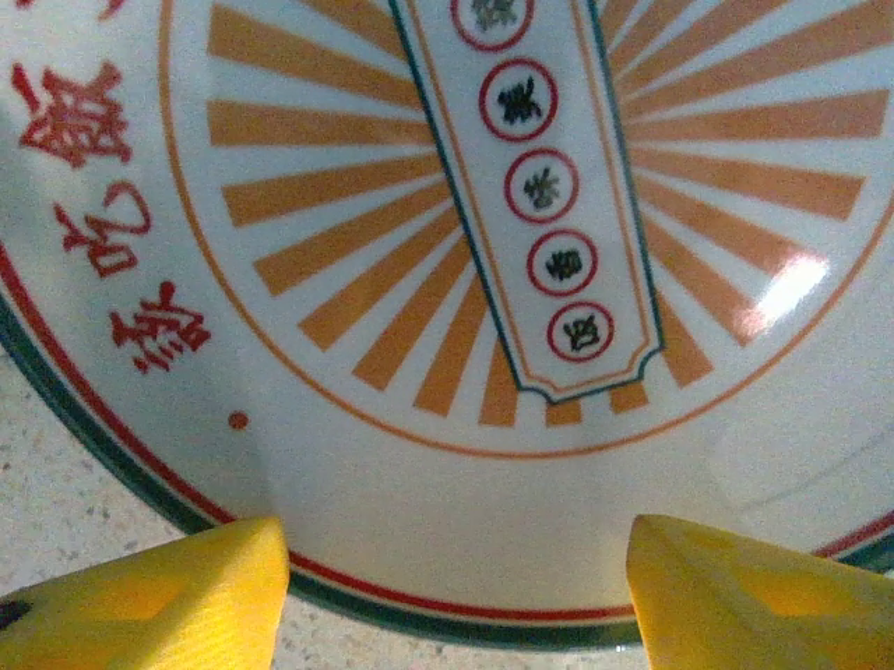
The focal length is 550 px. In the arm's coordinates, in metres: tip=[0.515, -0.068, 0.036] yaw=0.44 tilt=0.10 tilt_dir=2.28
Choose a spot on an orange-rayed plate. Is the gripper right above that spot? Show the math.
Orange-rayed plate: at (349, 475)
Going straight down, the gripper lands at: (458, 509)
Offset right in the image ≈ -0.020 m
Offset up in the image ≈ 0.007 m
Image right, in the arm's axes = (cos(yaw), sin(yaw)) = (cos(0.44), sin(0.44)) = (0.905, 0.426)
Image up, in the arm's axes = (-sin(yaw), cos(yaw)) = (-0.426, 0.905)
Move = offset right * image right + offset up * image up = -0.020 * (0.905, 0.426) + 0.007 * (-0.426, 0.905) = (-0.021, -0.002) m
New position = tip + move = (0.515, -0.068) + (-0.021, -0.002) = (0.494, -0.070) m
Length of the move = sqrt((-0.021)^2 + (-0.002)^2) = 0.021 m
Lined up (within 0.02 m)? 0.021 >= 0.02, so no
